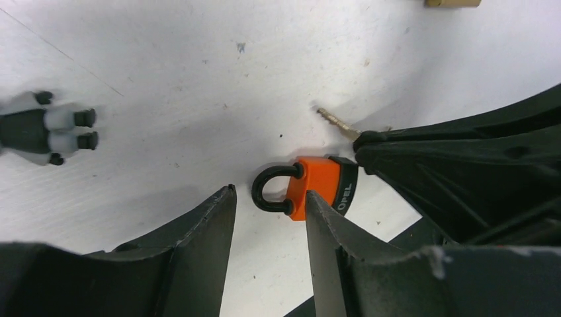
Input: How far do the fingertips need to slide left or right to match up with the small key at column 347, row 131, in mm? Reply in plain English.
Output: Lining my fingers up with the small key at column 347, row 131 takes a sideways move of 53 mm right.
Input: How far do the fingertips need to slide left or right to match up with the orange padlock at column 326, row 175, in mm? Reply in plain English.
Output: Lining my fingers up with the orange padlock at column 326, row 175 takes a sideways move of 35 mm right.
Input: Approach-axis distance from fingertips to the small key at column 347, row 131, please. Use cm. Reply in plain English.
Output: In the gripper's forward direction, the gap from the tips to the small key at column 347, row 131 measures 6.4 cm.
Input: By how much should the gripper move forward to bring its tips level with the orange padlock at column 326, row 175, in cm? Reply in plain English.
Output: In the pointing direction, the distance still to close between the jaws and the orange padlock at column 326, row 175 is 2.9 cm.
